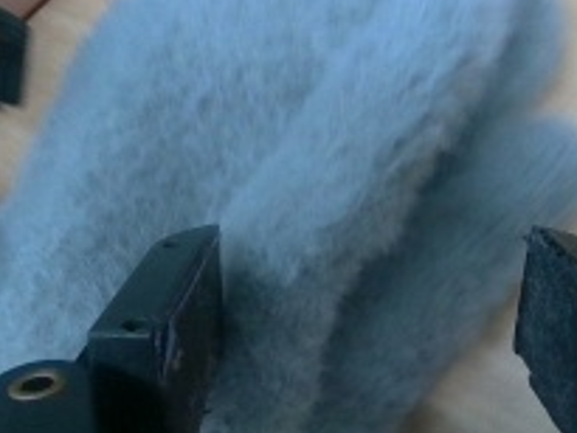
Say the depth of point [496, 111].
A. 96 millimeters
B. 161 millimeters
B
Please report the distance between the lens and point [29, 15].
A. 280 millimeters
B. 446 millimeters
C. 176 millimeters
D. 110 millimeters
A
Please tell me the depth of point [237, 291] as seen from the camera.
A. 397 millimeters
B. 97 millimeters
C. 196 millimeters
B
Can you tell if point [451, 57] is closer to the camera than point [156, 296]?
A. Yes
B. No
B
Point [257, 88] closer than 85 millimeters to the lens?
A. Yes
B. No
B
Please tell me the depth of point [111, 172] as seen from the camera.
A. 125 millimeters
B. 70 millimeters
C. 39 millimeters
A
What is the Euclidean distance between point [237, 291] and point [496, 111]?
A. 52 millimeters
B. 98 millimeters
B
Distance between point [257, 88] and point [111, 172] please
A. 17 millimeters
B. 24 millimeters
C. 35 millimeters
C
